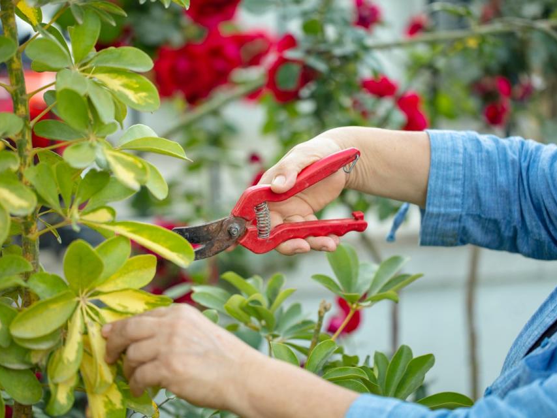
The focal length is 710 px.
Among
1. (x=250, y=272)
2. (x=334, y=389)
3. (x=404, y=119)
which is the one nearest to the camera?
(x=334, y=389)

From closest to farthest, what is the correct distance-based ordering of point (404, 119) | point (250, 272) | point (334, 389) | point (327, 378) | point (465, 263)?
point (334, 389) → point (327, 378) → point (404, 119) → point (250, 272) → point (465, 263)

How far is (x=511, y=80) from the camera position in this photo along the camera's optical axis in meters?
1.80

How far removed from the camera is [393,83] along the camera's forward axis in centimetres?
146

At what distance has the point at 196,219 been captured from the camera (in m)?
1.59

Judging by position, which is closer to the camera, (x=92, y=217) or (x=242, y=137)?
(x=92, y=217)

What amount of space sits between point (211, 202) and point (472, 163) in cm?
100

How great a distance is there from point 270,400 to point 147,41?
44.1 inches

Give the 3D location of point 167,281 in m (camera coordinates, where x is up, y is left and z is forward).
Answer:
(-0.16, 0.24, 1.54)

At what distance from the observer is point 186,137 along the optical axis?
6.18 ft

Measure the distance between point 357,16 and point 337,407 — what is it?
1133 mm

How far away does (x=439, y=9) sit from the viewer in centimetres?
130

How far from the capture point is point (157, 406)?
69cm

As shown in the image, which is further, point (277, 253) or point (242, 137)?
point (242, 137)

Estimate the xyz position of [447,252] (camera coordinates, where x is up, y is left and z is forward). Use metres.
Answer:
(-0.14, -0.56, 2.34)

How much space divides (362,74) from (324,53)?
38 cm

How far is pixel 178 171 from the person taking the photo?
2.20 m

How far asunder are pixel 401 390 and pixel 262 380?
0.81 ft

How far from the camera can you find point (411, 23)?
1.73m

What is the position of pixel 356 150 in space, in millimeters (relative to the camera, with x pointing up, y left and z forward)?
(67, -90, 809)

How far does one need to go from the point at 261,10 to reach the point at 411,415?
40.6 inches

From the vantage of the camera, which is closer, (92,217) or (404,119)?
(92,217)

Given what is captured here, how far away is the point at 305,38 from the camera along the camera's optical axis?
1375 mm
